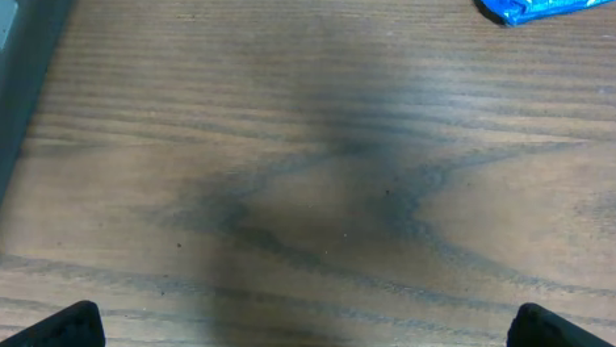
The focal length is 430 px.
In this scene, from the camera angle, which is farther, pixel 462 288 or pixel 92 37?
pixel 92 37

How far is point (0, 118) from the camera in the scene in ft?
0.682

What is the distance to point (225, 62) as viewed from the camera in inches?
9.43

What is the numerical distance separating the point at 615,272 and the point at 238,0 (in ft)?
0.797

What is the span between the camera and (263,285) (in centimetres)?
20.6

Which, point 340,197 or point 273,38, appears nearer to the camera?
point 340,197

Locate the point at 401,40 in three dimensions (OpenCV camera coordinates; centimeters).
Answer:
(5.2, -7.5, 23.9)

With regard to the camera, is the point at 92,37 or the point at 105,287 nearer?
the point at 105,287

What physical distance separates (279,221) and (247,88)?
0.076 m

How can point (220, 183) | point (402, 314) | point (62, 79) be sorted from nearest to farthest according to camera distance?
point (402, 314)
point (220, 183)
point (62, 79)

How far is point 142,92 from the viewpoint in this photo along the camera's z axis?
0.776 feet

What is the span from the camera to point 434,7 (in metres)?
0.244

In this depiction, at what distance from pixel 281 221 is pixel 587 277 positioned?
0.148 m

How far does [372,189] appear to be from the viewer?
0.710 feet

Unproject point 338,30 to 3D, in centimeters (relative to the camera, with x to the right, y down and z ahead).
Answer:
(1.7, -8.1, 24.2)

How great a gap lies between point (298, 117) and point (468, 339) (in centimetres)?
13.6

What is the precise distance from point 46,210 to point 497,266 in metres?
0.229

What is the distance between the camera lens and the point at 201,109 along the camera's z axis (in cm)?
23.2

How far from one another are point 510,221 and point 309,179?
101 millimetres

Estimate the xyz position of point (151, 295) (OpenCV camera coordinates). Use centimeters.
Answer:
(-7.6, 5.9, 20.6)

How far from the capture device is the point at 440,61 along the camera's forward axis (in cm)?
23.4

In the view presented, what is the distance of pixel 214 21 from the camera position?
0.811 feet

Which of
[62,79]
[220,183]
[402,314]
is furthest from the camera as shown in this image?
[62,79]
